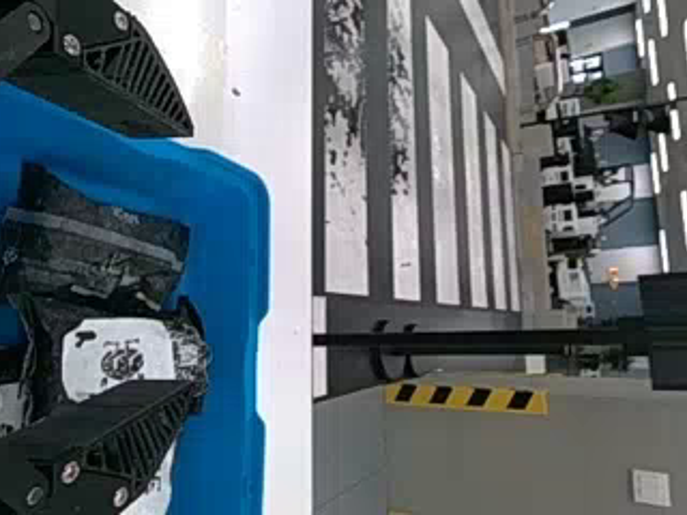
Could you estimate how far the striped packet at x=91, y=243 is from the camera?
0.300 meters
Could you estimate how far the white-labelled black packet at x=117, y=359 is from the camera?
0.290 meters
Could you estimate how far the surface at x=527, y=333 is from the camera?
1.383 meters
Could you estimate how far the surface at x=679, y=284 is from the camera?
1.321 meters
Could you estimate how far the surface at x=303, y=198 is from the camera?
0.589 meters
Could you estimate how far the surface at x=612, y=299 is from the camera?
6.666 meters
